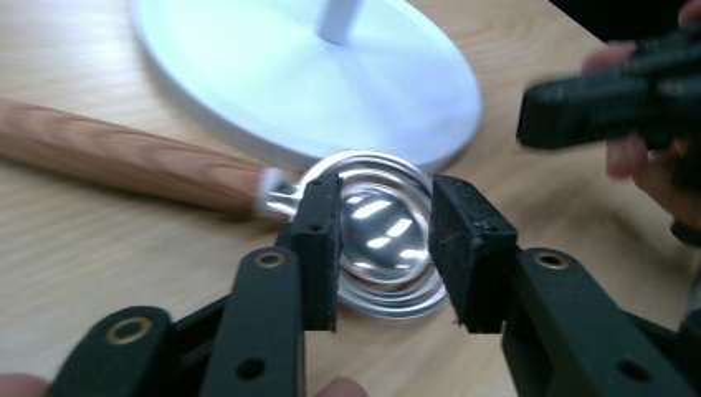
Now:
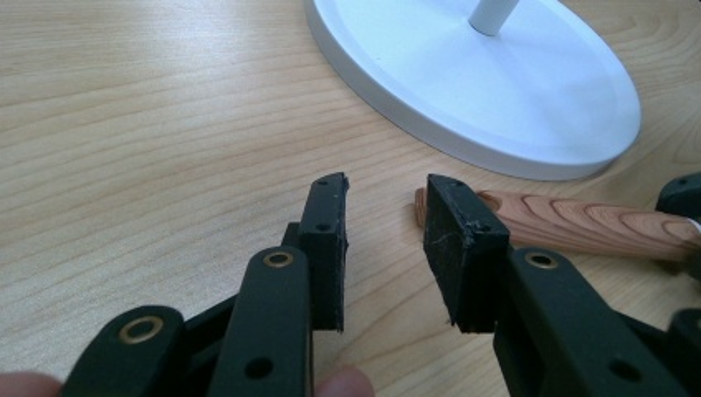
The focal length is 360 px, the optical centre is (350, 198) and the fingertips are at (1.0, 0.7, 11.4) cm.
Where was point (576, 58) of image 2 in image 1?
[425, 62]
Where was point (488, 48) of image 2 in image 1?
[334, 57]
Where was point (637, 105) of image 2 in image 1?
[478, 103]
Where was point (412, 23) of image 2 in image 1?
[254, 36]
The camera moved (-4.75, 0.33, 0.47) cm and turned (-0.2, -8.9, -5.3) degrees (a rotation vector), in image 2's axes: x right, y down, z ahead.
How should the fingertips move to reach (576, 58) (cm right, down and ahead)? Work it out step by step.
Same point in image 1: (425, 62)
Lens distortion: small
Without the rotation = (425, 62) rotated by (0.2, 8.9, 5.3) degrees = (499, 64)
Shift in x = 499 − 576 = -77 px
Pixels from centre = 499 − 350 = 149 px
Depth = (focal length × move right − pixels from centre × move ahead) ÷ shift = (360 × (-4.75) − 149 × 0.47) ÷ (-77) = (-1710 − 70.03) ÷ (-77) = -1780.03 ÷ (-77) = 23.1 cm
Right of the camera ≈ 14.6 cm
Down from the camera ≈ -9.1 cm
From the fingertips = (right, down, depth) − fingertips = (14.6, -9.1, 23.1) − (1.0, 0.7, 11.4) = (13.6, -9.8, 11.7) cm
Between the fingers? no
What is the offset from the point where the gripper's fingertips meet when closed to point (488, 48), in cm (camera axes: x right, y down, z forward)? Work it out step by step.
Same point in image 1: (334, 57)
Lens distortion: small
Without the rotation = (334, 57) rotated by (0.2, 8.9, 5.3) degrees = (403, 56)
Shift in x = 403 − 488 = -85 px
Pixels from centre = 403 − 350 = 53 px
Depth = (focal length × move right − pixels from centre × move ahead) ÷ shift = (360 × (-4.75) − 53 × 0.47) ÷ (-85) = (-1710 − 24.91) ÷ (-85) = -1734.91 ÷ (-85) = 20.4 cm
Right of the camera = (x − centre x) × depth ÷ focal length = (488 − 350) × 20.4 ÷ 360 = 7.8 cm
Down from the camera = (y − centre y) × depth ÷ focal length = (48 − 198) × 20.4 ÷ 360 = -8.5 cm
From the fingertips = (right, down, depth) − fingertips = (7.8, -8.5, 20.4) − (1.0, 0.7, 11.4) = (6.8, -9.2, 9.0) cm
Between the fingers? no
